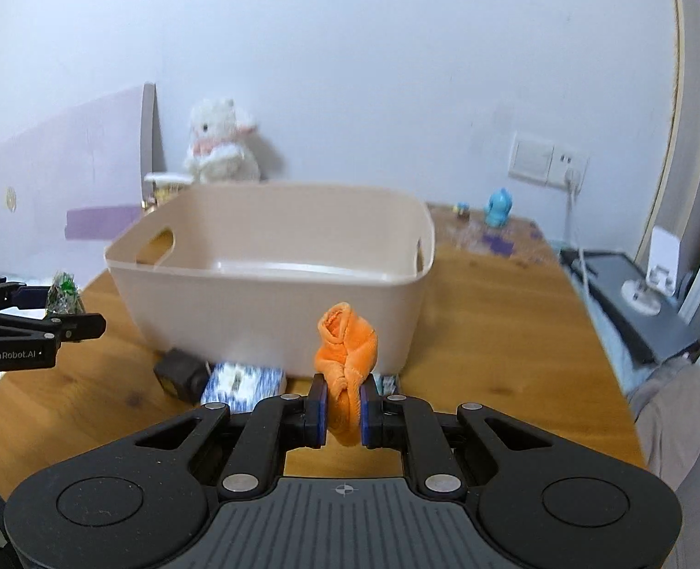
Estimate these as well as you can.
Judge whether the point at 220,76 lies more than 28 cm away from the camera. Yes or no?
yes

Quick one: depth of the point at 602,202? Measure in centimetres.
The depth is 58.1 cm.

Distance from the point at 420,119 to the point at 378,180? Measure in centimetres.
The distance is about 15.2 cm.

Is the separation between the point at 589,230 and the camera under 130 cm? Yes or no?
yes

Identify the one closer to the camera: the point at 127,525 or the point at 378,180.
Looks like the point at 127,525.

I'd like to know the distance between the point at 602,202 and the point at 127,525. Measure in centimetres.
Roughly 82.8 cm.

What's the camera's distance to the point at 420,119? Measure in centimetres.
The depth is 58.5 cm.

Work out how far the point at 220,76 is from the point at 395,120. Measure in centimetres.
Close to 37.4 cm.

